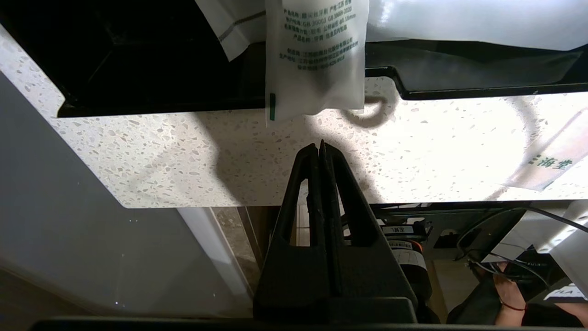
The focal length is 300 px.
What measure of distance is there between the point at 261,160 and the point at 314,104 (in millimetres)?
99

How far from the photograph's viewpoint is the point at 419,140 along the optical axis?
18.9 cm

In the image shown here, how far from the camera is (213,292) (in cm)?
116.6

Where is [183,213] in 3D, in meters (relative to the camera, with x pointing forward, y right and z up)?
(0.679, -0.253, -0.103)

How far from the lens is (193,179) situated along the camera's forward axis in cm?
22.2

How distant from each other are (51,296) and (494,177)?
1439mm

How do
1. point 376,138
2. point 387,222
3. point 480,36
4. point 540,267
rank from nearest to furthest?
1. point 480,36
2. point 376,138
3. point 387,222
4. point 540,267

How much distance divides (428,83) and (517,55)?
3.5 centimetres

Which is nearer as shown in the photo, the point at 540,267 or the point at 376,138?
the point at 376,138

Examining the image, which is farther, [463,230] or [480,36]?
[463,230]

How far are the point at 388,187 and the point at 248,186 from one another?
0.11 metres

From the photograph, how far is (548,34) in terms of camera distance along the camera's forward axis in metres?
0.09

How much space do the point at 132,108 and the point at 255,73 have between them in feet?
0.15

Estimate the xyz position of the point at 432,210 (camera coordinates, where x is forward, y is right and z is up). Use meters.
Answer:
(0.382, 0.177, -0.054)

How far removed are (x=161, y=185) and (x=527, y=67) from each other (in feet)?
0.74

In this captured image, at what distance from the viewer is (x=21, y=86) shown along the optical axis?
6.36 inches

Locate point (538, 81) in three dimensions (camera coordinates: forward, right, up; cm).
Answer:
(10.0, 8.3, 2.9)

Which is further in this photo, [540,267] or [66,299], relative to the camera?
[66,299]

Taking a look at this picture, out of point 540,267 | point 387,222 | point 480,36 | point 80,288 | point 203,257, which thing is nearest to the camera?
point 480,36

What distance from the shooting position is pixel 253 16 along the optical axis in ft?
0.38

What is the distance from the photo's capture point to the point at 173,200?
24.3 cm

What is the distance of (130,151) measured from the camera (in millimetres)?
199

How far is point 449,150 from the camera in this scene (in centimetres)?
19.4
